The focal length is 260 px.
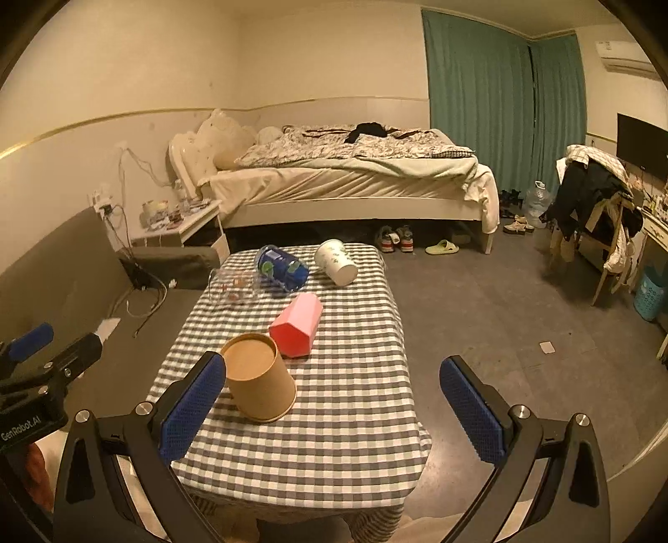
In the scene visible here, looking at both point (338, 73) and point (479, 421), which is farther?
point (338, 73)

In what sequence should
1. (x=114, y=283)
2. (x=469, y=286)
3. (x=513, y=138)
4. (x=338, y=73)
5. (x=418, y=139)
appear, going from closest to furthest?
(x=114, y=283) < (x=469, y=286) < (x=418, y=139) < (x=338, y=73) < (x=513, y=138)

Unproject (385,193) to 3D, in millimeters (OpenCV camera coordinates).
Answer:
(303, -518, 1447)

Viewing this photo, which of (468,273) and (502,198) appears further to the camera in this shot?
(502,198)

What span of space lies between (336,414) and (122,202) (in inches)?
57.10

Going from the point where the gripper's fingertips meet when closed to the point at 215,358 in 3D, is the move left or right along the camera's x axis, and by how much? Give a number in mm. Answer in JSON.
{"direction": "left", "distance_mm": 51}

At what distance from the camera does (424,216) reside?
4.895 feet

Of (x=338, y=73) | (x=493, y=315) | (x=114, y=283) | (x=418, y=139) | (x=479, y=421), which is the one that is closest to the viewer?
(x=479, y=421)

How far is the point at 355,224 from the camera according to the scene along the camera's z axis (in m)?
1.83

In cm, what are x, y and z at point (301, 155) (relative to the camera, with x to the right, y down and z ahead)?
(-20.5, -77.9, 146.6)

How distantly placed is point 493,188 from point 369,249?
4.164 ft

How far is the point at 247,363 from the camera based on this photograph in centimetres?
27.1

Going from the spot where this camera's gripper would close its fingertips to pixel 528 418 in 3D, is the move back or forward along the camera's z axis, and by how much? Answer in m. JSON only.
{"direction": "back", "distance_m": 0.073}

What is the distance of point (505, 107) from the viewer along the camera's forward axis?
2116 millimetres

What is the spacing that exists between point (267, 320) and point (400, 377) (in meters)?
0.25

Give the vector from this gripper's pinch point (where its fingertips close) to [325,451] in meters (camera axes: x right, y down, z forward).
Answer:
(-0.011, 0.159, 0.119)

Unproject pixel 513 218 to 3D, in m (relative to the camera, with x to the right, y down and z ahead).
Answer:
(1.792, -0.617, 2.060)

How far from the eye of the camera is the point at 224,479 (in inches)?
8.28

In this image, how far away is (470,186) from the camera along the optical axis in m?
1.34

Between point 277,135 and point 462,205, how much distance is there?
5.017 ft

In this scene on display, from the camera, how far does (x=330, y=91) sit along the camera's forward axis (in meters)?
2.29

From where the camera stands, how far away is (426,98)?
2.24 m

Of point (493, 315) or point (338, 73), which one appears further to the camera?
point (338, 73)

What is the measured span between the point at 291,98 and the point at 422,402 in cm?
302.2

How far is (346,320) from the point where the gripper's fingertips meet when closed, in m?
0.31

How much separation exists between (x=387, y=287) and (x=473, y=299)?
94.9cm

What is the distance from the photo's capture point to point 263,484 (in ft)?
0.69
